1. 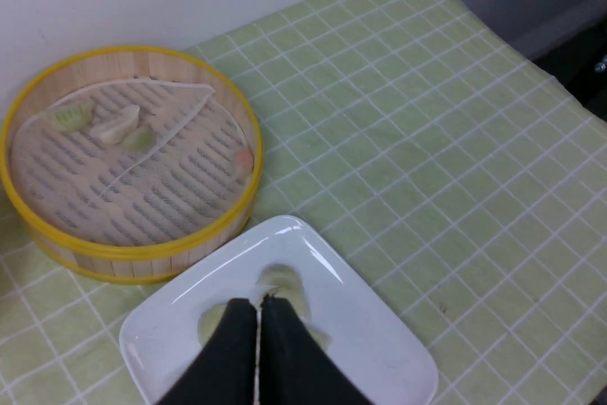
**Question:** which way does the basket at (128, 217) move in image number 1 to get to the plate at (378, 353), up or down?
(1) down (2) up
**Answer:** 1

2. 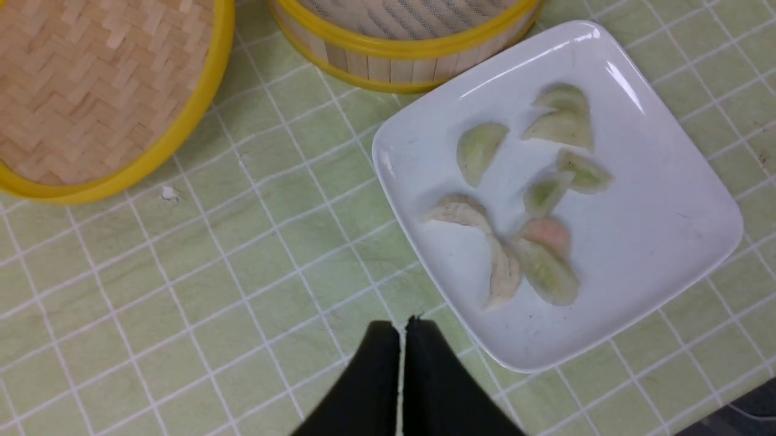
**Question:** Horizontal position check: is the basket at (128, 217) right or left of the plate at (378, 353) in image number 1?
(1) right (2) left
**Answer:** 2

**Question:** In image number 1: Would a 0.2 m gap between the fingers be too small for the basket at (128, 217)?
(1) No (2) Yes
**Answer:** 2

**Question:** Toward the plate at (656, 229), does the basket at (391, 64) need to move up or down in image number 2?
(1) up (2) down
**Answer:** 2

